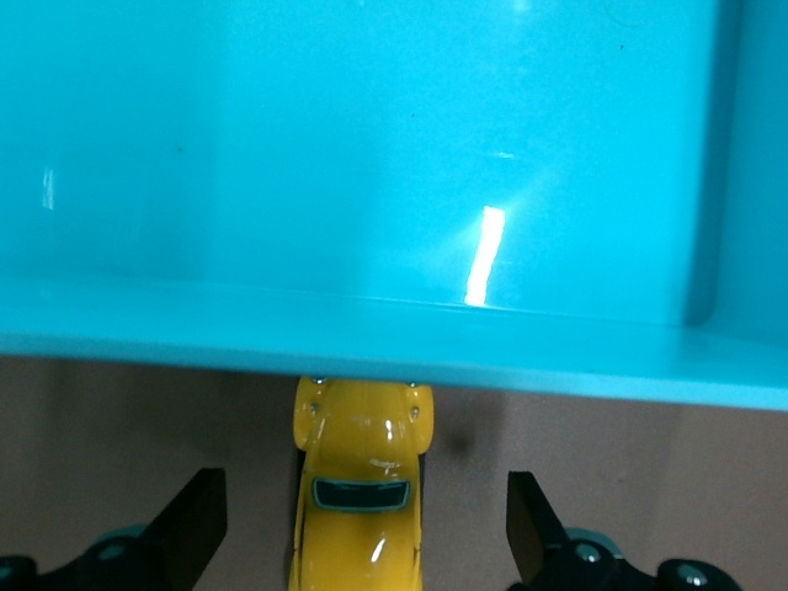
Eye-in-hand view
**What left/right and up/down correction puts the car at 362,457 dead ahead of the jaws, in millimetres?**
Left: 0 millimetres, up: 16 millimetres

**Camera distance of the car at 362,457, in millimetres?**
146 millimetres

